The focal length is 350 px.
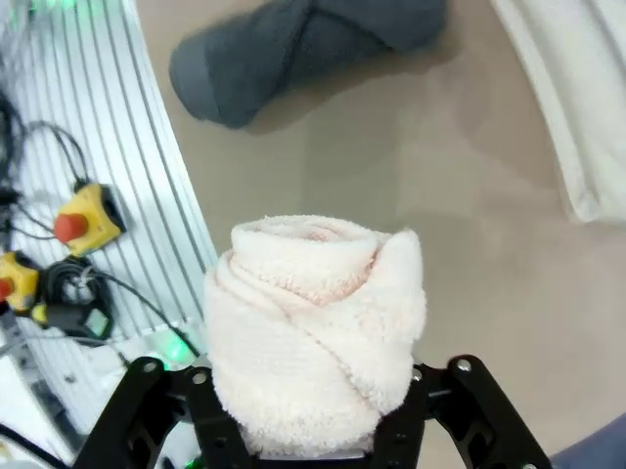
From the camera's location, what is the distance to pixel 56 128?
0.440 m

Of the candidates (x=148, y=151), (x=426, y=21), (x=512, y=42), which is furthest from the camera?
(x=148, y=151)

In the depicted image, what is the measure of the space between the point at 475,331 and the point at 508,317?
0.114 ft

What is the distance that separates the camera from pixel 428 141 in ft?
0.893

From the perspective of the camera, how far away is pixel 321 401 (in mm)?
78

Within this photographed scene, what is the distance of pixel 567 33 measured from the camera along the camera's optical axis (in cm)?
17.3

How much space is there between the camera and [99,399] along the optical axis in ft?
1.692

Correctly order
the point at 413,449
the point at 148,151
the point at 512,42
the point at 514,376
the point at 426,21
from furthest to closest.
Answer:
1. the point at 148,151
2. the point at 514,376
3. the point at 512,42
4. the point at 426,21
5. the point at 413,449

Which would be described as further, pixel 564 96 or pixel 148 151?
pixel 148 151

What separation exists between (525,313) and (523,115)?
0.182m

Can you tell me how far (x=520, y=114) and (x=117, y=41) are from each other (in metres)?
0.535

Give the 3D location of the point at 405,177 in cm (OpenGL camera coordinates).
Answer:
(7.5, 5.2, -28.0)

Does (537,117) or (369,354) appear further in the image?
(537,117)

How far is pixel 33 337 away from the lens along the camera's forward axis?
50.5 cm

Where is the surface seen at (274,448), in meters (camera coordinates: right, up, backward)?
(-0.010, -0.052, -0.078)

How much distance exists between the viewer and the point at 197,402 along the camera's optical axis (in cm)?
8.7

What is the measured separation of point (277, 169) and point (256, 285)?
208 millimetres

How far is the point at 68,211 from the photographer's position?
399mm

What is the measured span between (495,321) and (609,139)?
19.1cm

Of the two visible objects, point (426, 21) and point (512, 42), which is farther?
point (512, 42)

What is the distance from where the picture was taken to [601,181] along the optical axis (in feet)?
0.677

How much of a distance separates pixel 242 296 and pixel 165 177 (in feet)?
1.348

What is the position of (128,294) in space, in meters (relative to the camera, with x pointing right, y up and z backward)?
(-0.274, -0.079, -0.472)
